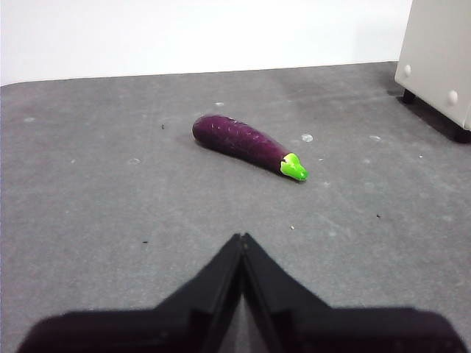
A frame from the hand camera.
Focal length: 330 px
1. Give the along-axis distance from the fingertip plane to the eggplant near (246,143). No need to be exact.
0.27 metres along the approach axis.
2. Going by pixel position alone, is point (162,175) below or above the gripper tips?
Point (162,175) appears above the gripper tips in the image.
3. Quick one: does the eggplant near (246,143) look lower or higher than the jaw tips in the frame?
The eggplant near (246,143) is higher in the frame.
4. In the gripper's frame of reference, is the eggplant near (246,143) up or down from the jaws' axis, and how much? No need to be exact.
You'd move 0.03 metres down.
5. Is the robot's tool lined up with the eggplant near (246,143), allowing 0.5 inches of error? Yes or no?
no
